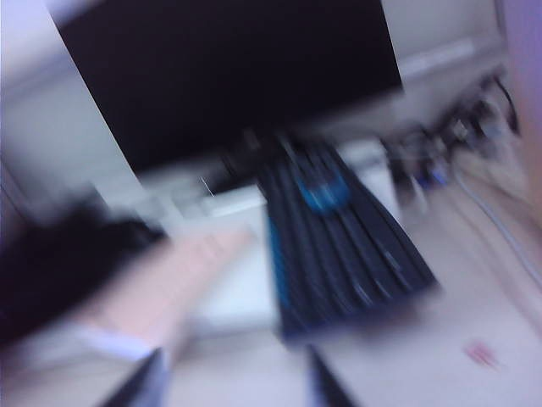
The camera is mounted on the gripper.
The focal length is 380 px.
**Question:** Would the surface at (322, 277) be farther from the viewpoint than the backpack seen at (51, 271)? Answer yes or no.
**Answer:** No

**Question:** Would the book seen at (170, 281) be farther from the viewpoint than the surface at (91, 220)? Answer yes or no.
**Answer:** No

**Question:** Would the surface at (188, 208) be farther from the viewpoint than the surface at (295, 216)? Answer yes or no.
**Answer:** Yes

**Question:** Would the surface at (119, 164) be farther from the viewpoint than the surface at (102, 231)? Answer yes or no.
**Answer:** Yes

